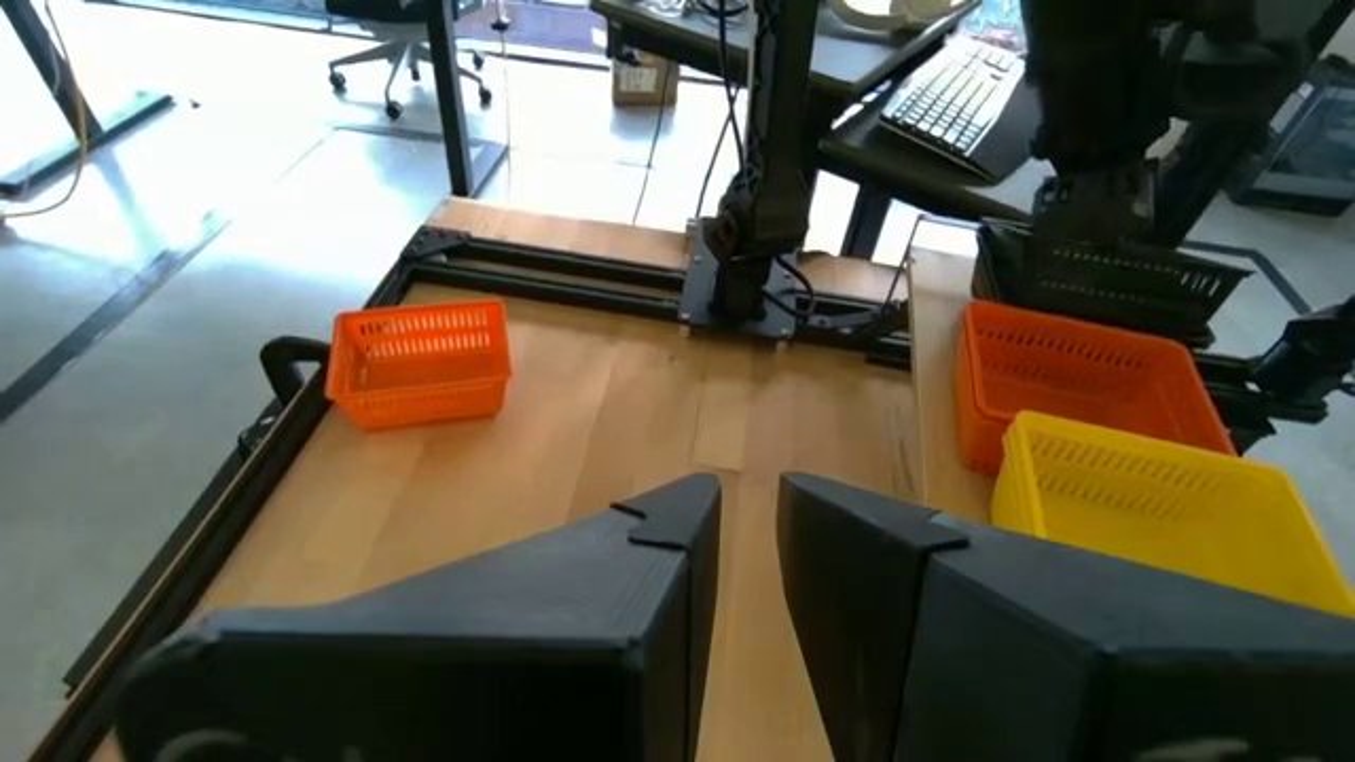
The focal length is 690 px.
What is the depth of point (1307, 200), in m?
2.94
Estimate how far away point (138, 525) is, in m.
1.43
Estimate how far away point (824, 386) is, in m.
0.74
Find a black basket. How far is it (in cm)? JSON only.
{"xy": [1150, 288], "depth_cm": 51.1}
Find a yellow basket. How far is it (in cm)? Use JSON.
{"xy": [1173, 506], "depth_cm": 41.8}
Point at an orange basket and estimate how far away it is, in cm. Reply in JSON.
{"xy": [420, 367], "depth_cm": 69.3}
